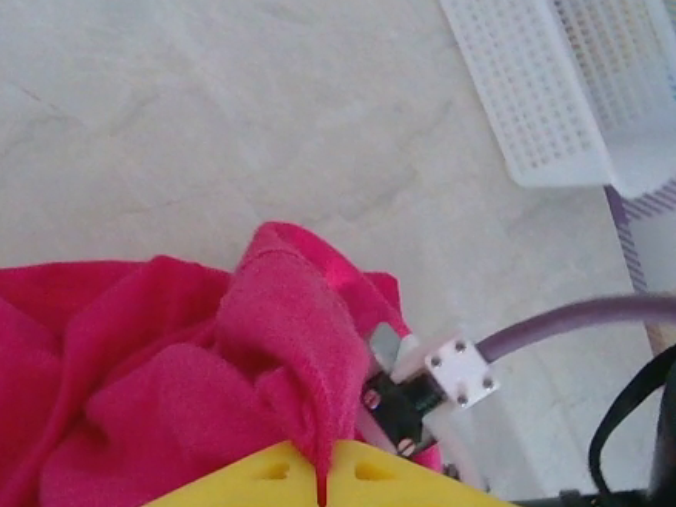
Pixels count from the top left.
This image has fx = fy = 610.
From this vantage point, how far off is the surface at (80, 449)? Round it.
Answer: ~0.24 m
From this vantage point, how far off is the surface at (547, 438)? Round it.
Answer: ~0.51 m
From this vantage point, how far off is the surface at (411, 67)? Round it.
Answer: ~0.51 m
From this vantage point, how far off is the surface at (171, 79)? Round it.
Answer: ~0.36 m
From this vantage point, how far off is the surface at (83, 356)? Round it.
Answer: ~0.26 m
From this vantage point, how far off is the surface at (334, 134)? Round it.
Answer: ~0.43 m
